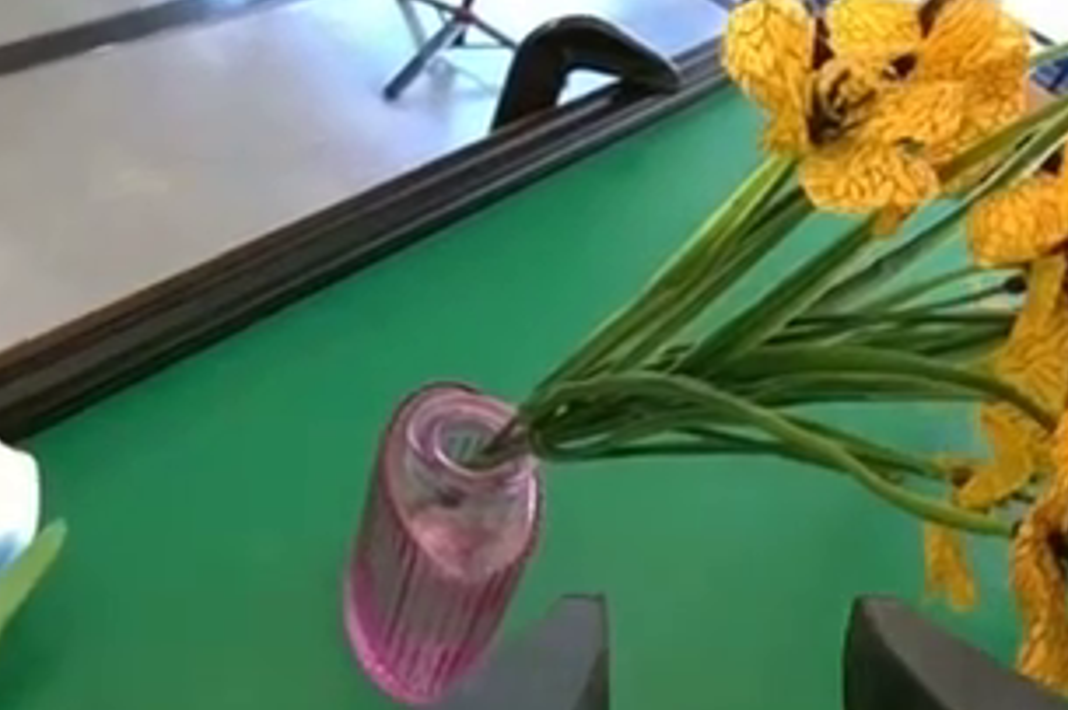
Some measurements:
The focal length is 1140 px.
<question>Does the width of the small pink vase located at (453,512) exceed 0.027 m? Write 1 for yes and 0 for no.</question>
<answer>1</answer>
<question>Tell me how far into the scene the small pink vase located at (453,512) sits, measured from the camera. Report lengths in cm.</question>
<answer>29.3 cm.</answer>
